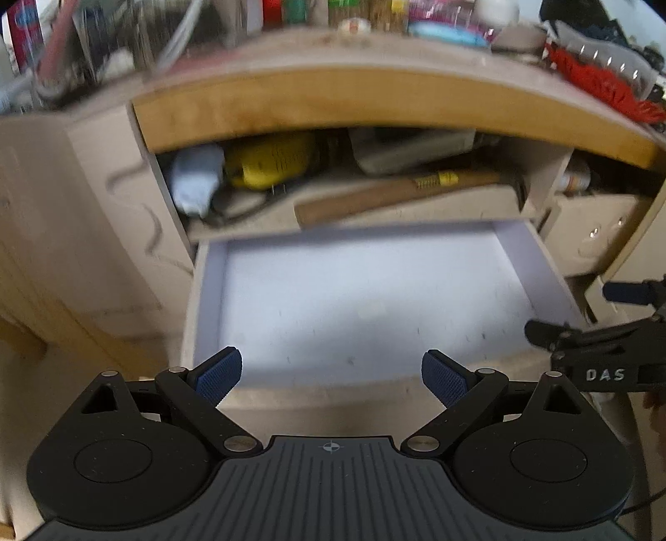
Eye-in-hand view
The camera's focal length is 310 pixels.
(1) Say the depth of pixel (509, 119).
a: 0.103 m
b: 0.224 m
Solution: b: 0.224 m
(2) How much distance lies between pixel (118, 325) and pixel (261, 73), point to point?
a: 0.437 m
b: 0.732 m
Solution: a: 0.437 m
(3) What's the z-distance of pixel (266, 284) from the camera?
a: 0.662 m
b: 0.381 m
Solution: b: 0.381 m
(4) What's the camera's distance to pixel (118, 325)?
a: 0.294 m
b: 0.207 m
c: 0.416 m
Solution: c: 0.416 m
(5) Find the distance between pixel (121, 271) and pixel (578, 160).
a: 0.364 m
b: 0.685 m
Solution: b: 0.685 m
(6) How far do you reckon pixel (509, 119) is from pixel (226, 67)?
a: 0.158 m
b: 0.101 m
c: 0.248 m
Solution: c: 0.248 m
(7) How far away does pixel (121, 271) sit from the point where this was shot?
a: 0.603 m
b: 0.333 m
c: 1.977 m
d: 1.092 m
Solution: b: 0.333 m
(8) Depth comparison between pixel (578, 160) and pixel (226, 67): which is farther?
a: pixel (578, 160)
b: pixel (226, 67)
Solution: a: pixel (578, 160)
